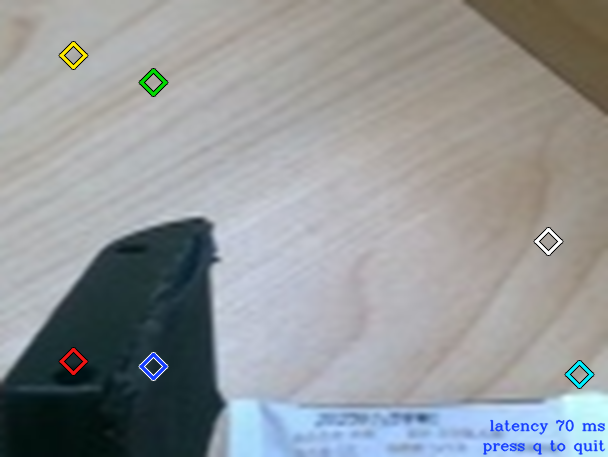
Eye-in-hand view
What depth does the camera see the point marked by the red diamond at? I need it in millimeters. 79 mm
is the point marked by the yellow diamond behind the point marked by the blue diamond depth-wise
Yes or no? yes
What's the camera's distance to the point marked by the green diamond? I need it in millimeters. 212 mm
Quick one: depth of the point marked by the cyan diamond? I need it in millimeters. 174 mm
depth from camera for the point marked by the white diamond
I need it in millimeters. 192 mm
